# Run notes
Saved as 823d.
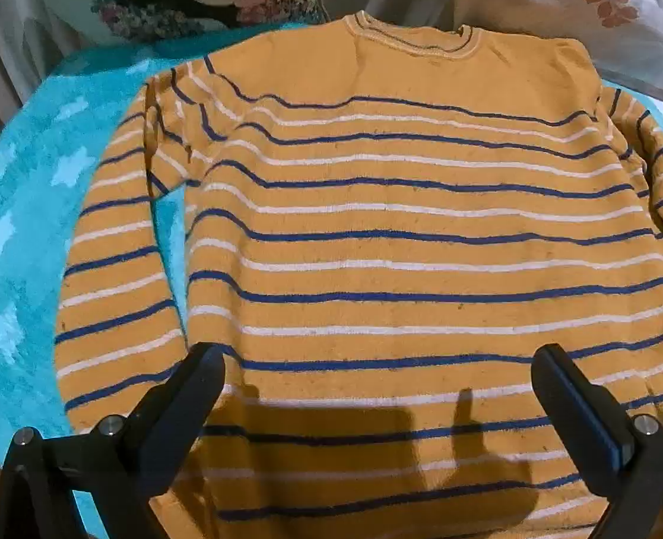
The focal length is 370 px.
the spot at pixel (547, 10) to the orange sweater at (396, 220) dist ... 301mm
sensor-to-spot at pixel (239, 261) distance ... 216mm
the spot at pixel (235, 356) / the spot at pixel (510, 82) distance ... 331mm
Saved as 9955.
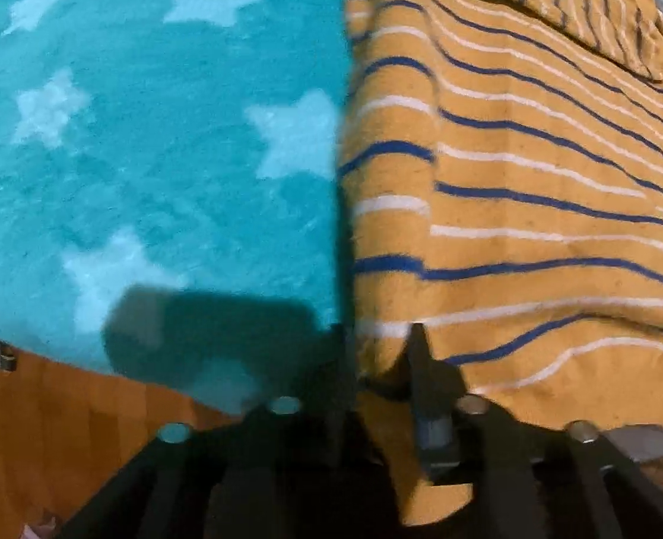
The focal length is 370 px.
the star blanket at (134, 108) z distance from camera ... 163mm
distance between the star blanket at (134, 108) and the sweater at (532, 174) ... 216mm
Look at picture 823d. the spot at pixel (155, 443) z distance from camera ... 71mm
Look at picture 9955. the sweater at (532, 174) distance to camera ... 167mm
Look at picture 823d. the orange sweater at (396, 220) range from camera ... 233mm
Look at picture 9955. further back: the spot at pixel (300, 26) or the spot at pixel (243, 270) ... the spot at pixel (300, 26)
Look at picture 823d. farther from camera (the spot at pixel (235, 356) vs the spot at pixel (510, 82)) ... the spot at pixel (510, 82)
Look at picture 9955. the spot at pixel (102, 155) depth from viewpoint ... 156mm
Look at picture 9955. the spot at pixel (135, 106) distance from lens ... 163mm
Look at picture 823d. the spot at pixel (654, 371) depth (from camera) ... 166mm
